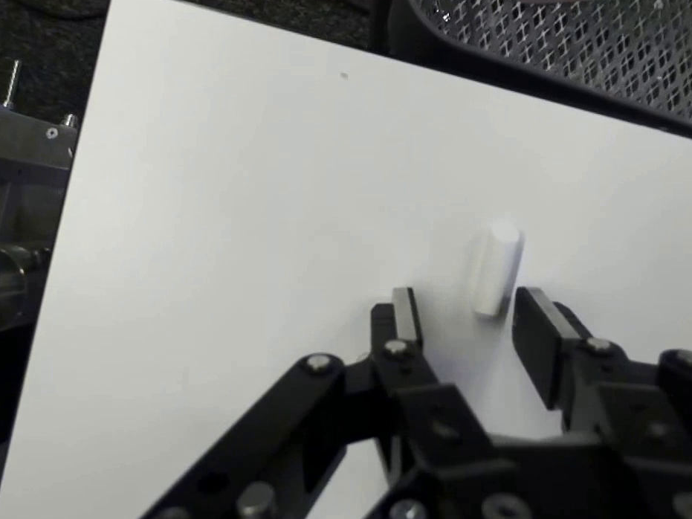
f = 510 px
How far back from the lens is the glossy white countertop at pixel (218, 216)?
A) 6 cm
B) 10 cm
C) 17 cm
C)
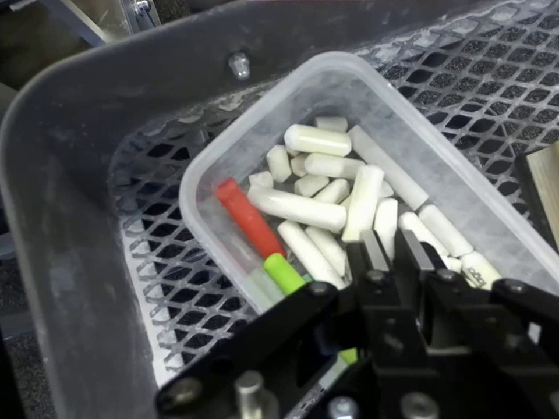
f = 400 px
How far back from the lens is the plastic tub at pixel (336, 60)?
A) 14 cm
B) 7 cm
A)
